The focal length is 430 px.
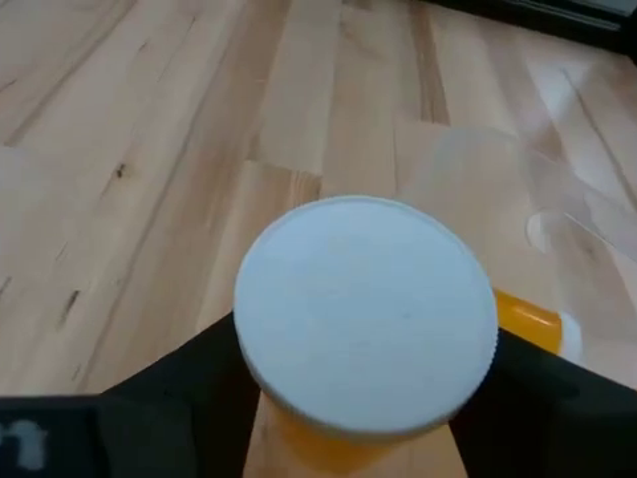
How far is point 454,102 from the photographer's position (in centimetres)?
33.5

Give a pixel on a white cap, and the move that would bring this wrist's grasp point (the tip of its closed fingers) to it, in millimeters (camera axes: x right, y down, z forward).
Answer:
[366, 312], offset (0, -8, -36)

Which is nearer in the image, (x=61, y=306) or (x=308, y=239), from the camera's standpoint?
(x=308, y=239)

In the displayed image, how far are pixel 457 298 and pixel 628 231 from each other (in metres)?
0.268

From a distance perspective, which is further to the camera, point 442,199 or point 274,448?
point 442,199

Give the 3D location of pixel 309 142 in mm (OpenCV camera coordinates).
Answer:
(-5, -59, 266)

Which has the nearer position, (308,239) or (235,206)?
(308,239)

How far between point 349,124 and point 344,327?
234 mm

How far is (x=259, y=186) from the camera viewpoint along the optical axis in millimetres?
233

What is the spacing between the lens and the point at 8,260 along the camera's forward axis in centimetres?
17.6

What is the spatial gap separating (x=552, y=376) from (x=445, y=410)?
0.017 m

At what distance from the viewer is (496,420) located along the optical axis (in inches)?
2.78

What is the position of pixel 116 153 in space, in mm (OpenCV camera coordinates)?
(-108, -45, 226)

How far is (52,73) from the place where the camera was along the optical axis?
0.256 metres

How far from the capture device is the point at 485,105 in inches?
13.51

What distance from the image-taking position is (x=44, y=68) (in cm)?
25.8

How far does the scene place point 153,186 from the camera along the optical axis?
0.218 metres

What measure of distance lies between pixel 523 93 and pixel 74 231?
35.9 cm
